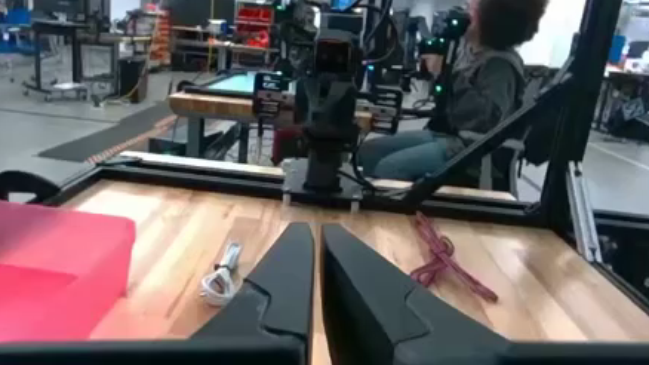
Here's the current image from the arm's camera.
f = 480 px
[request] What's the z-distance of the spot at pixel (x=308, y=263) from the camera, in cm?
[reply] Estimated at 8.4 cm.
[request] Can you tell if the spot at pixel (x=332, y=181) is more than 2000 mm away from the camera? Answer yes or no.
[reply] No
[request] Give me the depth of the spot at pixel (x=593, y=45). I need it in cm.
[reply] Estimated at 68.4 cm.
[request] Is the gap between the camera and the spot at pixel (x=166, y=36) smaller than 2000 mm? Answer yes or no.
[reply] No
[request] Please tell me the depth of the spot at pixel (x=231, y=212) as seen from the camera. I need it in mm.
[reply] Estimated at 681 mm.
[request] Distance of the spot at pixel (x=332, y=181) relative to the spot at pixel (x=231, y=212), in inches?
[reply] approx 6.5 in
